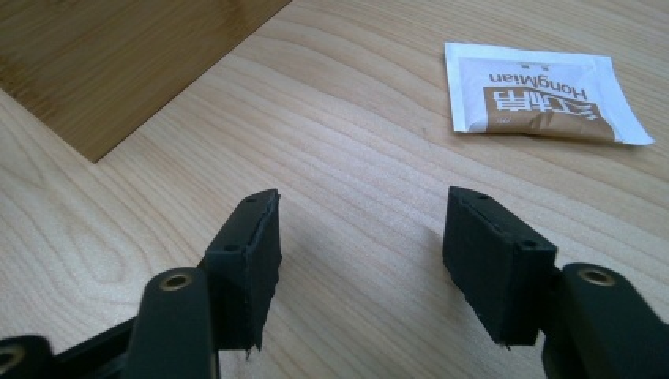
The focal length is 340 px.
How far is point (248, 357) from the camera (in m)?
0.096
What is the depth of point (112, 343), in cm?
5.9
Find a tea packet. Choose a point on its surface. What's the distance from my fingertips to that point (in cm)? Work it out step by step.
Where the fingertips would meet: at (361, 209), depth ≈ 11.2 cm
Tea packet: at (530, 92), depth ≈ 12.6 cm
Forward = object depth - fingertip depth = 12.6 - 11.2 = 1.4 cm
Right of the fingertips ≈ 6.4 cm
Down from the fingertips ≈ -4.2 cm
Total distance = sqrt(forward^2 + right^2 + down^2) = sqrt(1.4^2 + 6.4^2 + (-4.2)^2) = 7.8 cm
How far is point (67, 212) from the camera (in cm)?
12.1
